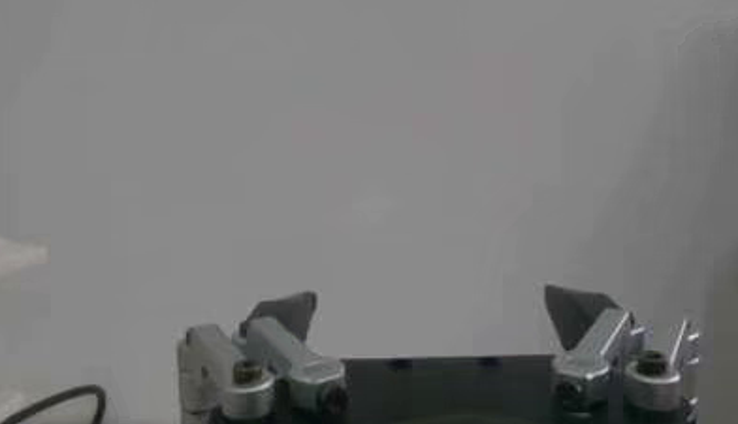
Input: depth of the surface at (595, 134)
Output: Estimated at 56.6 centimetres.
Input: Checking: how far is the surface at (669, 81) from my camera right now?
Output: Its depth is about 57.0 centimetres.
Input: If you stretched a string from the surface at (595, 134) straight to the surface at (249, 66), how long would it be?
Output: I get 32.1 centimetres.
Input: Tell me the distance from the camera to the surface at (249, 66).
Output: It's 53.3 centimetres away.
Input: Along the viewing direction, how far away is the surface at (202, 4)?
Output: Around 52.6 centimetres.
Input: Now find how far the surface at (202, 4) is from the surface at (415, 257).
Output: 28.5 centimetres or so.
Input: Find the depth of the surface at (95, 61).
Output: 52.3 centimetres, roughly.
